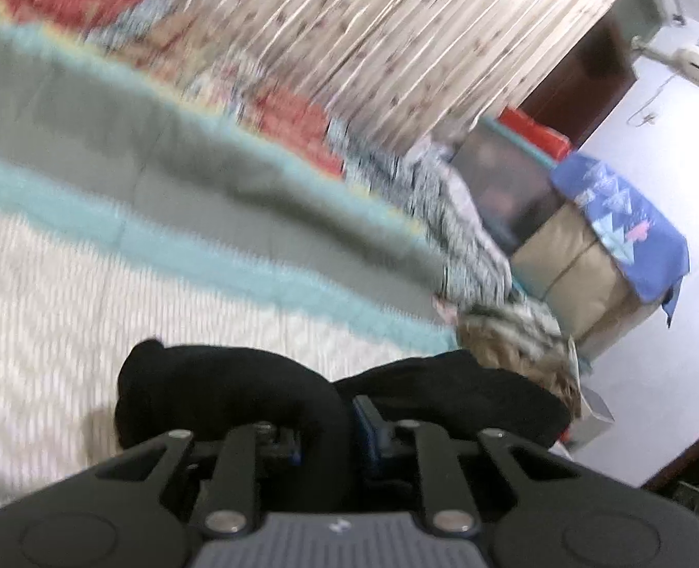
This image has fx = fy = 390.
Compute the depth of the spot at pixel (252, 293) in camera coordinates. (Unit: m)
About 0.478 m.
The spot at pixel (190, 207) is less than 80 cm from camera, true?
Yep.
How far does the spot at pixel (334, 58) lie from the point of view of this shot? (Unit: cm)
About 119.6 cm.
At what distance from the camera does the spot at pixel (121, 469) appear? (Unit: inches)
About 2.7 in.
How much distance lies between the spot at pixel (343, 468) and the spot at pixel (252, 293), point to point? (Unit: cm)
About 39.4 cm.
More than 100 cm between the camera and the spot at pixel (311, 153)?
Nope.
